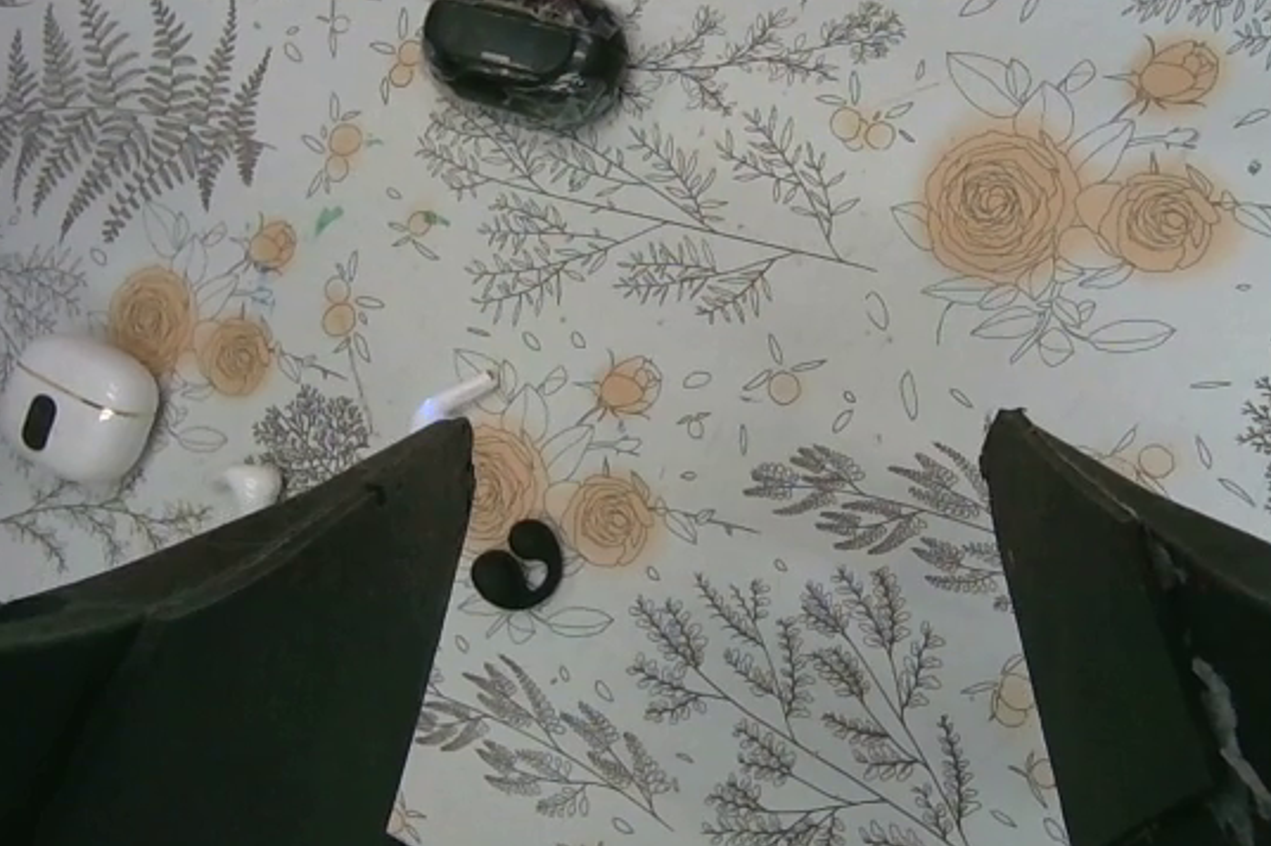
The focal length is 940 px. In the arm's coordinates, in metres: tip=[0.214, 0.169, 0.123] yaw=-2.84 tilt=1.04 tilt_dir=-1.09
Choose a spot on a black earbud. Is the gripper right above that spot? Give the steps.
Black earbud: pixel (527, 562)
Spot straight below the gripper: (850, 446)
Error right in the picture ≈ -0.097 m
Error up in the picture ≈ -0.035 m
Picture right, in the arm's axes = (cos(yaw), sin(yaw)) = (cos(-2.84), sin(-2.84)) = (-0.955, -0.297)
Picture up, in the arm's axes = (-sin(yaw), cos(yaw)) = (0.297, -0.955)
Move = error right × picture right + error up × picture up = -0.097 × (-0.955, -0.297) + (-0.035) × (0.297, -0.955) = (0.082, 0.062) m
Target = tip + move = (0.214, 0.169) + (0.082, 0.062) = (0.296, 0.231) m
Length of the move = √(0.082² + 0.062²) = 0.103 m
Lined up (within 0.02 m)? 0.103 ≥ 0.02, so no
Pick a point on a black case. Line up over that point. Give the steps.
Black case: pixel (527, 48)
Spot straight below the gripper: (850, 446)
Error right in the picture ≈ -0.087 m
Error up in the picture ≈ 0.113 m
Picture right, in the arm's axes = (cos(yaw), sin(yaw)) = (cos(-2.84), sin(-2.84)) = (-0.955, -0.297)
Picture up, in the arm's axes = (-sin(yaw), cos(yaw)) = (0.297, -0.955)
Move = error right × picture right + error up × picture up = -0.087 × (-0.955, -0.297) + 0.113 × (0.297, -0.955) = (0.117, -0.082) m
Target = tip + move = (0.214, 0.169) + (0.117, -0.082) = (0.331, 0.087) m
Length of the move = √(0.117² + (-0.082)²) = 0.143 m
Lined up to begin with (within 0.02 m)? 0.143 ≥ 0.02, so no
